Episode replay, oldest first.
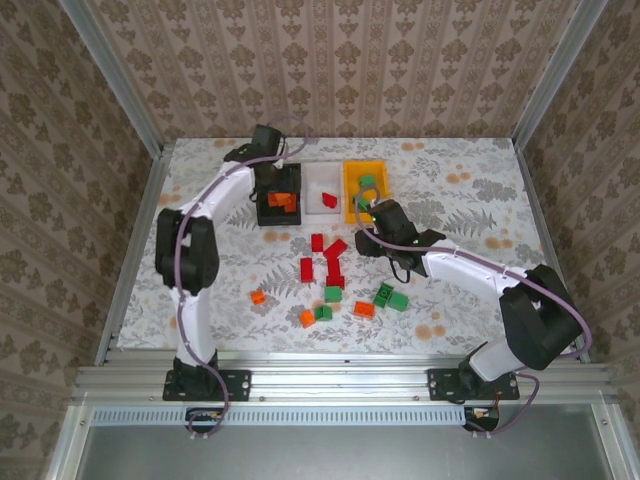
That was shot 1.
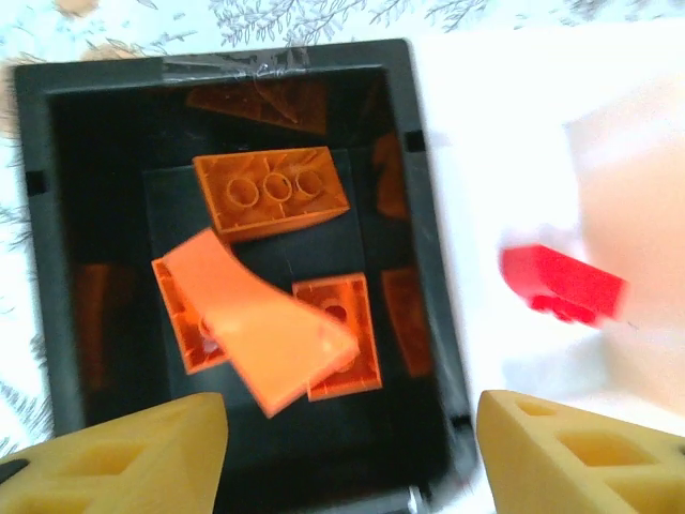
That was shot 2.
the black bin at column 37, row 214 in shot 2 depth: 11.6 centimeters
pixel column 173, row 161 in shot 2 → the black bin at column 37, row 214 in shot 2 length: 7.7 centimeters
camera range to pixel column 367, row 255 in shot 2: 19.5 centimeters
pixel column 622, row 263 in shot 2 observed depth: 20.2 centimeters
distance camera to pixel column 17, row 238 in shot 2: 18.6 centimeters
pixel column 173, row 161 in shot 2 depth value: 18.6 centimeters
